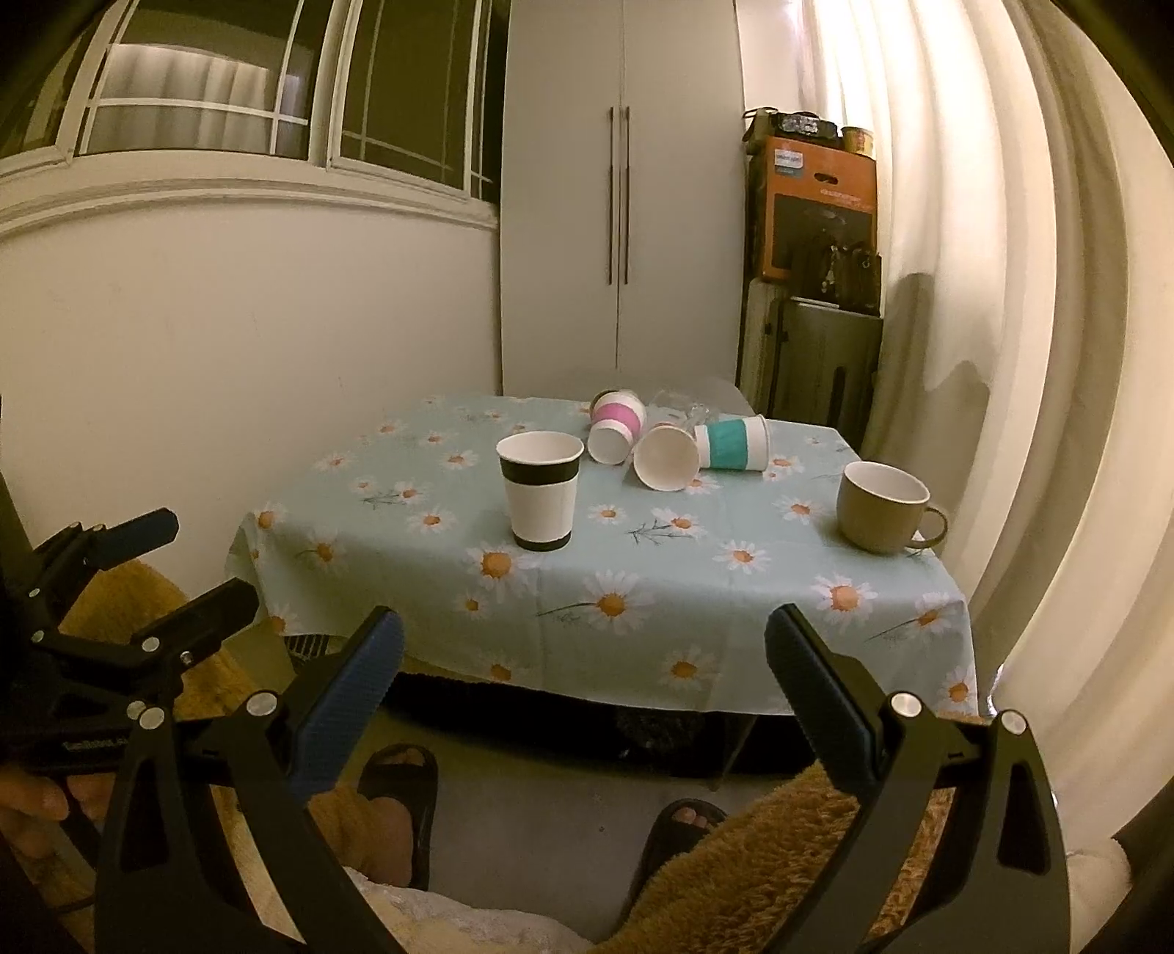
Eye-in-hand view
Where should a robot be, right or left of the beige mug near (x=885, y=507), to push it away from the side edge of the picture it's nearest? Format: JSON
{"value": "right"}
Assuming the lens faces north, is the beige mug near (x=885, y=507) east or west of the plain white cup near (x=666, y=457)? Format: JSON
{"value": "east"}
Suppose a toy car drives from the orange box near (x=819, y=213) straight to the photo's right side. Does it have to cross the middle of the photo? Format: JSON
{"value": "no"}
